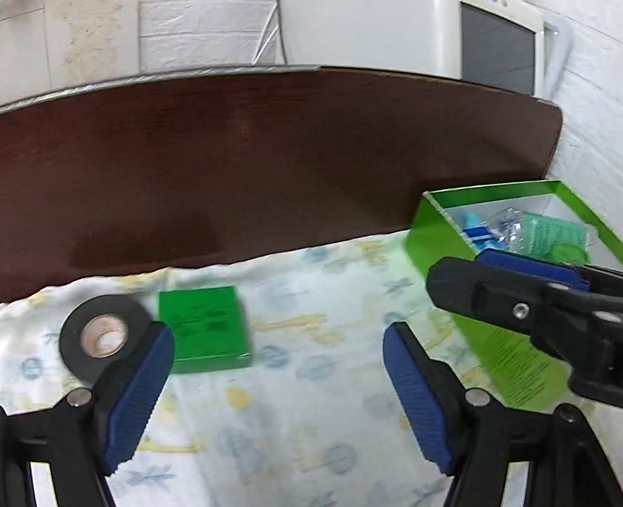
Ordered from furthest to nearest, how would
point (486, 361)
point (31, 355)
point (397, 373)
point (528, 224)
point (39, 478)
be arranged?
point (528, 224) → point (486, 361) → point (31, 355) → point (39, 478) → point (397, 373)

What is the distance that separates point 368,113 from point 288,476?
0.243 metres

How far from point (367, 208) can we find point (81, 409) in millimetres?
261

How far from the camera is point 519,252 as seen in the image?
293mm

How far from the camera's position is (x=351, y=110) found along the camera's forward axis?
0.725 ft

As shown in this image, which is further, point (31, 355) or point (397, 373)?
point (31, 355)

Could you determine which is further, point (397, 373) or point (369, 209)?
point (369, 209)

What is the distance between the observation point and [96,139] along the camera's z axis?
0.537ft

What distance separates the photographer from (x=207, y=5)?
0.530 m

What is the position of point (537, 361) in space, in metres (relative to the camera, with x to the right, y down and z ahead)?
(0.159, 0.076, 0.196)

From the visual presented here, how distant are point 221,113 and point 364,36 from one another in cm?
26.2

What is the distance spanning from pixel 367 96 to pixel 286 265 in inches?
5.73

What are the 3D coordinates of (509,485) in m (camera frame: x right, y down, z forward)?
(0.144, 0.165, 0.176)

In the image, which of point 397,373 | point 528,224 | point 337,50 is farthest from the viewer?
point 337,50

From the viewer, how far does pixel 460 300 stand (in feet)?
0.351

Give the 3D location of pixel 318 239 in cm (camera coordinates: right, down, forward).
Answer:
(0.6, -1.2, 29.1)

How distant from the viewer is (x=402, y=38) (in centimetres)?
29.5

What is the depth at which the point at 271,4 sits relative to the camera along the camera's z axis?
0.581m

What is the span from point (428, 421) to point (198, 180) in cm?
19.2

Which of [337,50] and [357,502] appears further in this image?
[337,50]

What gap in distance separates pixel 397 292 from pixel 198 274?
16.8cm

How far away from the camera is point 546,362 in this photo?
0.617ft

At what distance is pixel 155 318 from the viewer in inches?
8.99
